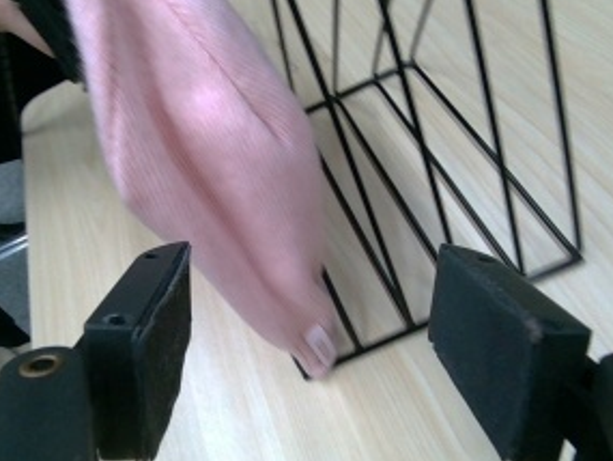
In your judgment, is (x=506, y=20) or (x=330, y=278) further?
(x=506, y=20)

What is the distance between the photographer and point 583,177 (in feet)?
0.912

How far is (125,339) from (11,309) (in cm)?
134.1

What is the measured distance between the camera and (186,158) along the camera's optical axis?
15.5cm

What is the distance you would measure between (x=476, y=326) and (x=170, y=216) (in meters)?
0.106

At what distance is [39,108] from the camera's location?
45.7 cm

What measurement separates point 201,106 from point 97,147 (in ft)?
0.973

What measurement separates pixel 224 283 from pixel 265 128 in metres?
0.061

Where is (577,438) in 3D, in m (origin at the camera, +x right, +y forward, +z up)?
(0.039, 0.071, -0.030)

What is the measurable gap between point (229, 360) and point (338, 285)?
0.079 meters

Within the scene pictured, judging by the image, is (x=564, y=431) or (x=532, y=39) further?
(x=532, y=39)

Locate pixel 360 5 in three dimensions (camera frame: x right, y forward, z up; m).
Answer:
(0.044, 0.406, 0.191)

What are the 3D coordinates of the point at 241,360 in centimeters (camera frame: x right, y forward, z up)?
(-3.8, 27.0, -7.7)

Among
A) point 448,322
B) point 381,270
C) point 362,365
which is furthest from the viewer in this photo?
point 381,270

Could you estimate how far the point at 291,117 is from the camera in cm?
16.3

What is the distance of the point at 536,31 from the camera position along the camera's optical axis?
0.341 metres

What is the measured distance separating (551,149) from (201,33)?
23.2 cm

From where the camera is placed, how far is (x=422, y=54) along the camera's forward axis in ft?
1.173

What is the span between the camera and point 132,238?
0.339 m

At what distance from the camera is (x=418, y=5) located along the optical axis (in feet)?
1.270

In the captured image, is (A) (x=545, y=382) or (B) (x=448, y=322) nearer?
(A) (x=545, y=382)

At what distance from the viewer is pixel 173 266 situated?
90 mm

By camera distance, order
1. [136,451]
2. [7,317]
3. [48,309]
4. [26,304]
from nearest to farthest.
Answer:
[136,451]
[48,309]
[7,317]
[26,304]
